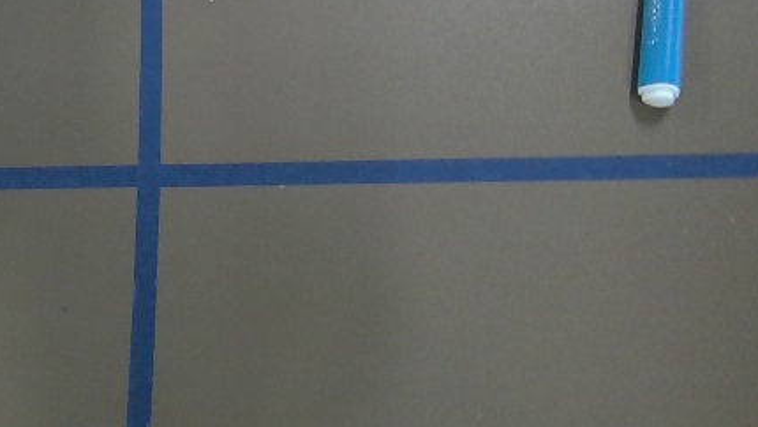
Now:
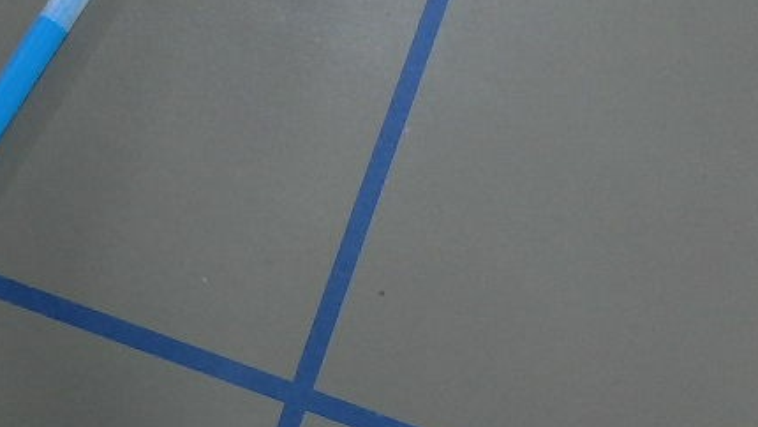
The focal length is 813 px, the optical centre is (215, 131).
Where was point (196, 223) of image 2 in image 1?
out of view
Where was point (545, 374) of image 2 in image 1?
out of view
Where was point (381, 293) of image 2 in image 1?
out of view
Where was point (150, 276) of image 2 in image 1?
out of view
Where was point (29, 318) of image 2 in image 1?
out of view
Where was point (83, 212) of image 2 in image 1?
out of view
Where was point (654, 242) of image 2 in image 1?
out of view
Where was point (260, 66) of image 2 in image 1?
out of view
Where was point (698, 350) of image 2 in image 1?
out of view
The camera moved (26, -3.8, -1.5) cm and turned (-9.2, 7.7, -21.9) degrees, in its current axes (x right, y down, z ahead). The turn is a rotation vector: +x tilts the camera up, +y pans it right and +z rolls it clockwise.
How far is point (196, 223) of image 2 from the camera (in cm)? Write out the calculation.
In image 1: out of view, so can't triangulate
Estimated depth ≈ 37.7 cm
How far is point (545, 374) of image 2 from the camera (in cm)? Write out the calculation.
In image 1: out of view, so can't triangulate
Estimated depth ≈ 38.3 cm
